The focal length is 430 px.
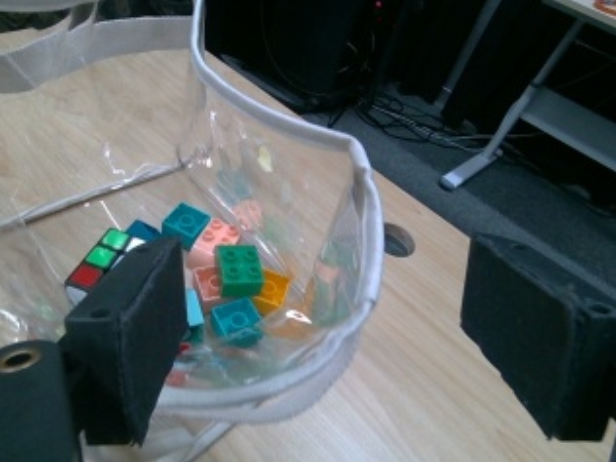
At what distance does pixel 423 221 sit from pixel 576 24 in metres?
1.521

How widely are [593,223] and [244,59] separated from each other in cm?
168.8

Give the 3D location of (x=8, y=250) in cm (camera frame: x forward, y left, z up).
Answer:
(32.9, 24.1, -1.6)

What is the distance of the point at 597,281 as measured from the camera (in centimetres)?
162.2

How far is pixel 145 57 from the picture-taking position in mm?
367

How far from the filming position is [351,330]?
0.499 ft

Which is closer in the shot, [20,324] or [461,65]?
[20,324]

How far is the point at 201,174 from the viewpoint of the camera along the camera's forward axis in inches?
17.64

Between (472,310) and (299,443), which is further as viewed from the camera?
(299,443)

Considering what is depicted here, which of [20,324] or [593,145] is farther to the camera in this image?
[593,145]

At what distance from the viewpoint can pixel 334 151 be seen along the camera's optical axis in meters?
0.198

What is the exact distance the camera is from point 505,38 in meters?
1.863

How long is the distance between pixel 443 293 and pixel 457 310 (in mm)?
21

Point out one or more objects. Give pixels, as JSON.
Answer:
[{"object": "small puzzle cube", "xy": [102, 262]}]

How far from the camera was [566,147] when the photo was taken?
2007 millimetres

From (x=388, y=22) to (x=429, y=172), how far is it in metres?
0.690

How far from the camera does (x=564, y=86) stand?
1829mm

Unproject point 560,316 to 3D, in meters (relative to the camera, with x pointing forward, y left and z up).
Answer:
(0.069, -0.040, -0.014)
